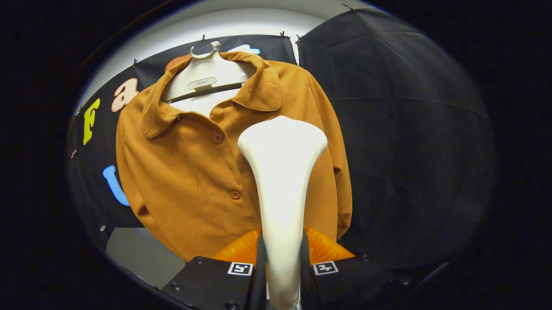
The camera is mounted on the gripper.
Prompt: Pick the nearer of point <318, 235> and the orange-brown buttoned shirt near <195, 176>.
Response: Point <318, 235>.

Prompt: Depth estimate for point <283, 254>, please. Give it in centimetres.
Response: Roughly 9.1 cm.

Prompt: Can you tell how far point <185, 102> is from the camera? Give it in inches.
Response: Roughly 7.7 in.

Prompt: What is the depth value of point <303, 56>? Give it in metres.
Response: Roughly 0.869 m.

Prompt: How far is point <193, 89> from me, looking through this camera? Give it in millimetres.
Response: Roughly 201 mm.

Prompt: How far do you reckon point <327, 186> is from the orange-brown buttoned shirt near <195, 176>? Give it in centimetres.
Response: Roughly 23.1 cm.

